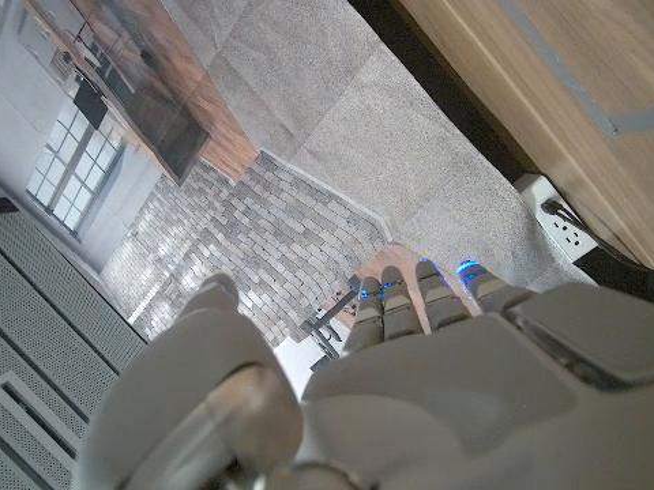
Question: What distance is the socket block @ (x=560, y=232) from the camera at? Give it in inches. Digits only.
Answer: 19.5

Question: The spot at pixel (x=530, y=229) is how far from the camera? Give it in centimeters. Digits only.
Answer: 50.2

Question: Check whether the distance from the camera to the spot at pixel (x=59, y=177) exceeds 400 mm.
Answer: yes

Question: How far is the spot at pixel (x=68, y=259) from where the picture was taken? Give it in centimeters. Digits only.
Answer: 72.6

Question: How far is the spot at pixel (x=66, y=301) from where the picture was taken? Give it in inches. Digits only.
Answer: 50.5

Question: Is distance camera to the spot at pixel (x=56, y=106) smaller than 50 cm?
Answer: no

